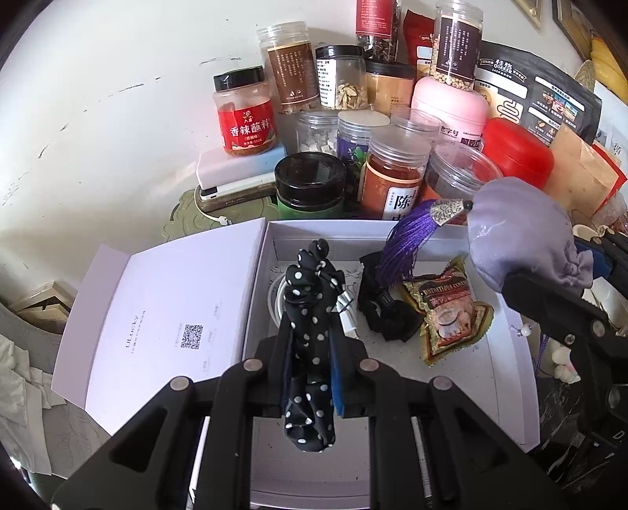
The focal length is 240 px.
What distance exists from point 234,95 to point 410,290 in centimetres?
27.3

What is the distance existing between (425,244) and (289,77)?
24.1 cm

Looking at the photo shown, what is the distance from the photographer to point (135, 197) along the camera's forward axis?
1.031 ft

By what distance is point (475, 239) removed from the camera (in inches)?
3.31

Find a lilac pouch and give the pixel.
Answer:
(518,239)

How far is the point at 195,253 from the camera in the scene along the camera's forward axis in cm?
21.3

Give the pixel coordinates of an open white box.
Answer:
[506, 377]

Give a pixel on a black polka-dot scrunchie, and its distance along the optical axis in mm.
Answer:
(312,314), 106 mm

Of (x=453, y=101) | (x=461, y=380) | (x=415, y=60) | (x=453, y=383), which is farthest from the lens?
(x=415, y=60)

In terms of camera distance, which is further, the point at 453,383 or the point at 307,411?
the point at 307,411

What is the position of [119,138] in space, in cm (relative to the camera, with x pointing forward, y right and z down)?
(23.5, -27.5, -16.4)

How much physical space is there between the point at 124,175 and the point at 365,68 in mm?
375

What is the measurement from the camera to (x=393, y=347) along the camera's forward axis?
0.192 m

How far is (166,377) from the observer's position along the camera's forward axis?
0.138 metres

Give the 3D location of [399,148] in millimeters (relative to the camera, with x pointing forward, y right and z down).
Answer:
(189, 79, -92)

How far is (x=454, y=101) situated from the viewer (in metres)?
0.201

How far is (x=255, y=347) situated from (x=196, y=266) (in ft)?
0.313

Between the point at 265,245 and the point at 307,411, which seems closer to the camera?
the point at 307,411

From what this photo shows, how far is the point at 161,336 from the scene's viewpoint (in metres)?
0.163

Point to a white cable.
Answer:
(275, 298)

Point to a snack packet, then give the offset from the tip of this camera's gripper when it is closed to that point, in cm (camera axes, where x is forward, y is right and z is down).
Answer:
[448,314], offset (3.8, 11.2, 1.6)

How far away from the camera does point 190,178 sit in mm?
332
